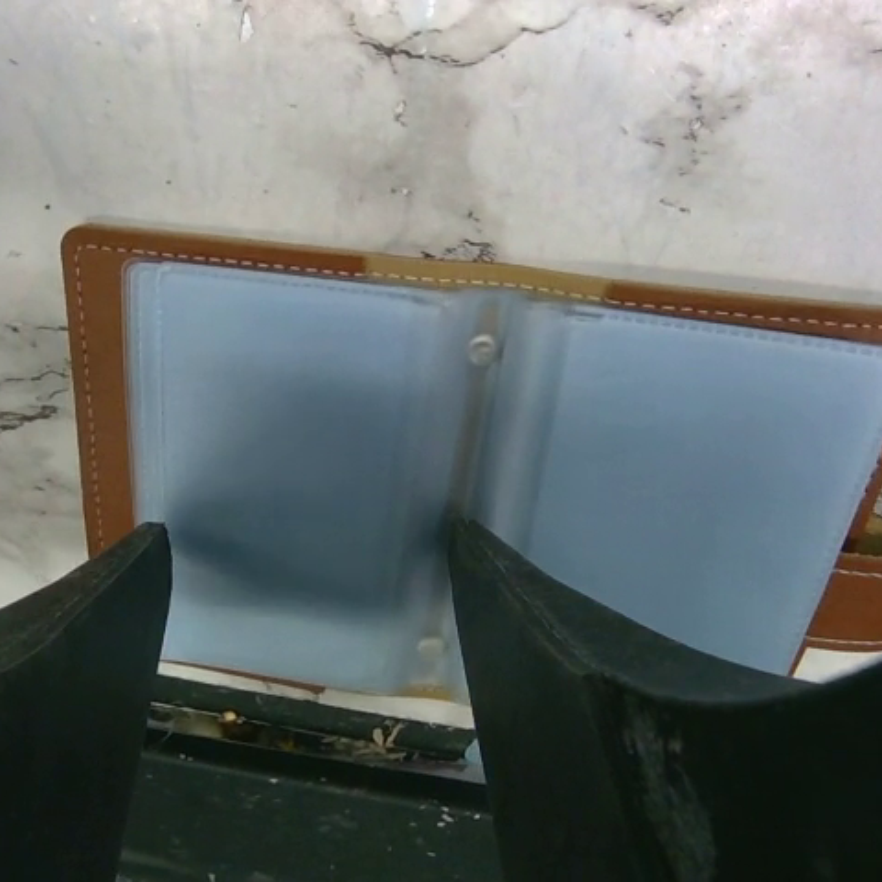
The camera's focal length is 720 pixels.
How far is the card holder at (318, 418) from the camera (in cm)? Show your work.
Real size ≈ 13.7 cm
Edge pixels: (138, 464), (846, 527)
Size in the image = √((846 − 138)² + (527 − 464)²) = 711 px
Depth = focal length × real size / size in the image = 720 × 13.7 / 711 = 13.9 cm
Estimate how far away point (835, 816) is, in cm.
3.8
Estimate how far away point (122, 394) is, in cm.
14.6
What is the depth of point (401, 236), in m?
0.131
